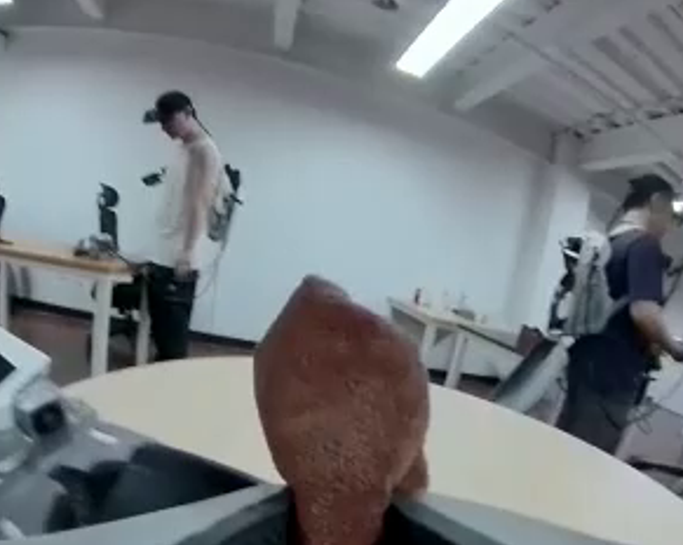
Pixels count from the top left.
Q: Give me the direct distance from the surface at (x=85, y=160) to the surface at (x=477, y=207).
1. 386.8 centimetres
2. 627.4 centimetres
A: 1
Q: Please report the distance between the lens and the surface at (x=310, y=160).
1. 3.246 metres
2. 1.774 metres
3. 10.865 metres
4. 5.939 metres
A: 1
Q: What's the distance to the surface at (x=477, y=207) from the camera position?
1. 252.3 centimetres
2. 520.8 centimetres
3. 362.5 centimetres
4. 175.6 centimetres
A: 3
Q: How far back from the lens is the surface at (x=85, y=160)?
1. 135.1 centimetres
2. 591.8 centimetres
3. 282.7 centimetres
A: 3
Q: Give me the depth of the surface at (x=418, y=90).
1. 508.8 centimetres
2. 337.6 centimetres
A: 2
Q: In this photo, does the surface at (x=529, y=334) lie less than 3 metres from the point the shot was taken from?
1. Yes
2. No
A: 1
